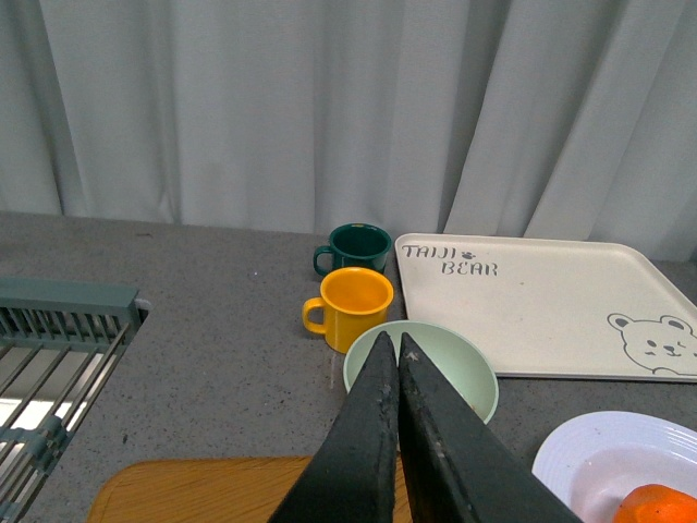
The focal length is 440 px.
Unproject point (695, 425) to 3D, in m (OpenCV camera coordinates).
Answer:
(0.339, 0.154, 0.421)

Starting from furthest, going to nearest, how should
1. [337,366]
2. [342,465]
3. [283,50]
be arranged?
1. [283,50]
2. [337,366]
3. [342,465]

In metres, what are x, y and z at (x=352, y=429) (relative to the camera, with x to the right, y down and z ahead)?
(0.001, 0.025, 0.068)

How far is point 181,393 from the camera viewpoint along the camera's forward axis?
1.353ft

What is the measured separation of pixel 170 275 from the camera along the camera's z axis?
573mm

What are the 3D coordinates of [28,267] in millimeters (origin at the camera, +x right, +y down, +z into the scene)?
(-425, 0, 574)

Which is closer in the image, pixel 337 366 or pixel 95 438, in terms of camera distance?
pixel 95 438

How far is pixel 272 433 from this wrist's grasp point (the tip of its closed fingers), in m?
0.316

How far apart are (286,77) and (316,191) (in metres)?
0.160

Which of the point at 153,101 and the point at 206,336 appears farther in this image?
the point at 153,101

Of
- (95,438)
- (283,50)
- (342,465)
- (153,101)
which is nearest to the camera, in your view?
(342,465)

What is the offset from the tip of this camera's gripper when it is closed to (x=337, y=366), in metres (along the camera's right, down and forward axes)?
(-0.021, 0.084, 0.350)

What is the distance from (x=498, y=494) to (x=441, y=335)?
37.6 centimetres

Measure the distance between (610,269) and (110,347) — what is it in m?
0.689

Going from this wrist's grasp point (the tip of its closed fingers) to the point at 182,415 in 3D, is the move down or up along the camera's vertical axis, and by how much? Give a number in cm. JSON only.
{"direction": "down", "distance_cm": 11.5}

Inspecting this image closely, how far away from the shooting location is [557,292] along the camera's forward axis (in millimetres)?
587

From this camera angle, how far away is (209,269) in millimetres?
587

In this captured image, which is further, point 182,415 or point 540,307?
point 540,307

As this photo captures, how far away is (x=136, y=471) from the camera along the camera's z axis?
33.6cm

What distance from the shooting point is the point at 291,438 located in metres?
0.377

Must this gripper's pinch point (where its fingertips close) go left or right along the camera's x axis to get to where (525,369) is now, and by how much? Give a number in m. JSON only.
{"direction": "right", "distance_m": 0.180}

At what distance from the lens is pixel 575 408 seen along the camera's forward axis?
43.2 cm

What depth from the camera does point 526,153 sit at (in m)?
0.589

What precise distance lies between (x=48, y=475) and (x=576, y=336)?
0.559 meters

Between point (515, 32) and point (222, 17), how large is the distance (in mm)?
339

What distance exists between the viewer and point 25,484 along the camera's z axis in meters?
0.353

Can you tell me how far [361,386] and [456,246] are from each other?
0.602m
